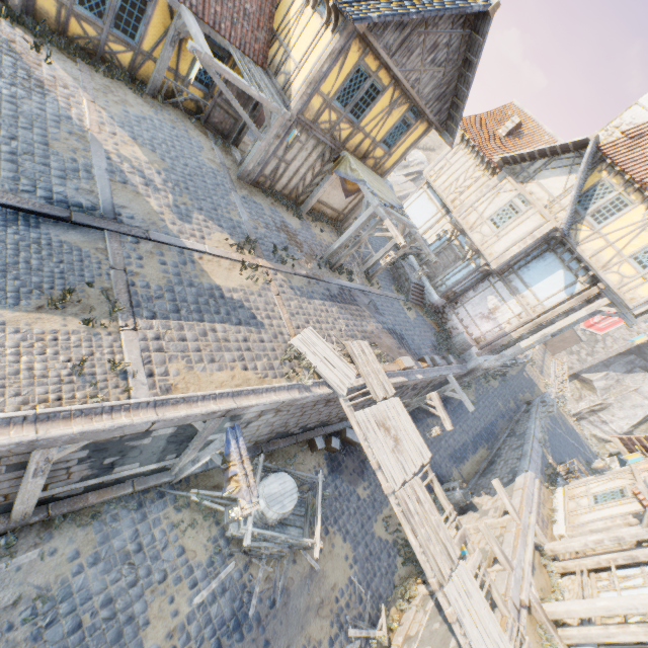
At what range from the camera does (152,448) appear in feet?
21.2

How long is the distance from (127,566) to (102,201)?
25.2 ft

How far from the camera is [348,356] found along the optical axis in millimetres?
10289

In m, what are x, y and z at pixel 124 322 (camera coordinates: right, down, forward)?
(-3.65, -0.03, 5.91)

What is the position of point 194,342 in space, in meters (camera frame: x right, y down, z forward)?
(-2.67, 0.39, 6.70)

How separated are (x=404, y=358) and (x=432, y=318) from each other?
262 inches

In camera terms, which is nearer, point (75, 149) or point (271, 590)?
point (75, 149)

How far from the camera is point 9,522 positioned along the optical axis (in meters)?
5.61

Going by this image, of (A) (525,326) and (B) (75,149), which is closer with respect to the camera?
(B) (75,149)

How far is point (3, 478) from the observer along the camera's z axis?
15.9ft

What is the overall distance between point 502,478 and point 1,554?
57.5 ft

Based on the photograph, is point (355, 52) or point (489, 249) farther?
point (489, 249)

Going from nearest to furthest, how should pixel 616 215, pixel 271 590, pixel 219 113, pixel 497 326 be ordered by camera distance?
pixel 271 590
pixel 219 113
pixel 616 215
pixel 497 326

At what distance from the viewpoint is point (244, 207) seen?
11242 millimetres

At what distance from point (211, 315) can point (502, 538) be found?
1223 cm

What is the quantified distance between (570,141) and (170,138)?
15996 mm

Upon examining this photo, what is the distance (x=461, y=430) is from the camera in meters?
19.0

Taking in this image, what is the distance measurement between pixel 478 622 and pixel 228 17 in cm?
1807

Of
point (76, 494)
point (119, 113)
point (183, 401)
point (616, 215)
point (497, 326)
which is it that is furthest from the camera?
point (497, 326)

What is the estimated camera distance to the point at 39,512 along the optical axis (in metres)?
5.91

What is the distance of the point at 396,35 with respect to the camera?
975cm

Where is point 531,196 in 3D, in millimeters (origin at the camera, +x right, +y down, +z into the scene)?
(9826, -6030, 15375)

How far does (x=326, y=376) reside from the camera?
8.63m
